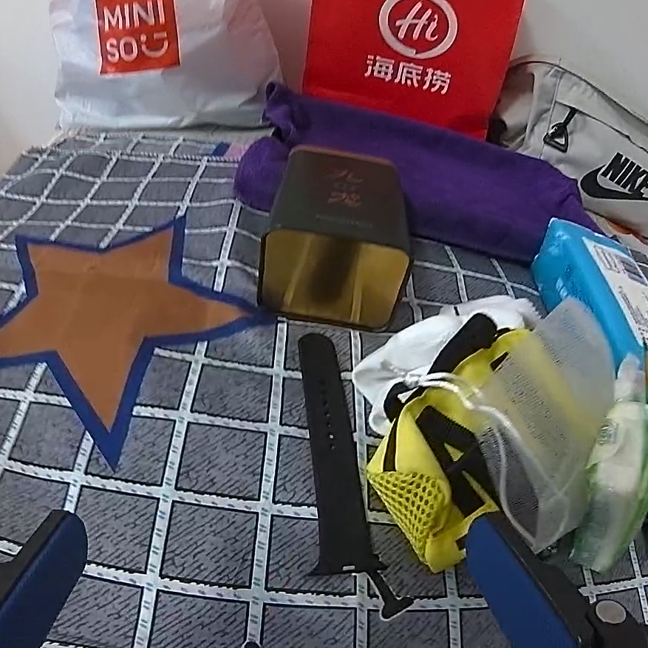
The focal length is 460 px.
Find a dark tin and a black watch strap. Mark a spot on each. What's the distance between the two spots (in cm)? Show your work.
Dark tin: pixel (332, 241), depth ~ 22.1 cm
Black watch strap: pixel (332, 455), depth ~ 20.7 cm
Gap across the image ~ 10.5 cm
Depth gap = 22.1 - 20.7 = 1.4 cm
Straight-line distance = sqrt(gap across the image**2 + depth gap**2) = sqrt(10.5**2 + 1.4**2) = 10.6 cm
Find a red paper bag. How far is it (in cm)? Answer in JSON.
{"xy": [419, 21], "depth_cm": 34.4}
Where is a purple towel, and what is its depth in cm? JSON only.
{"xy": [433, 167], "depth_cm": 42.5}
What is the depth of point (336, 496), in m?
0.194
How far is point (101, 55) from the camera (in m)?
0.335
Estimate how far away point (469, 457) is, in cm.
16.3
